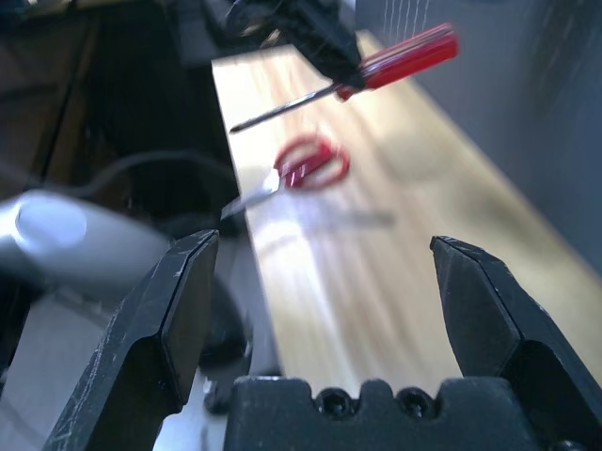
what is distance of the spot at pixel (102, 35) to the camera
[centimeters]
approximately 69.8 cm
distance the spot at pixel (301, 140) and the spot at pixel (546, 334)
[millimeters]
approximately 427 mm
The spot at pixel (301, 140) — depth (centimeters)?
approximately 48.0 cm
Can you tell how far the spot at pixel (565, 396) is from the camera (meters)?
approximately 0.069 m
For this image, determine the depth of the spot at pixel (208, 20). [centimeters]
approximately 98.3 cm
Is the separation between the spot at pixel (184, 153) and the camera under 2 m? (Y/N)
Y
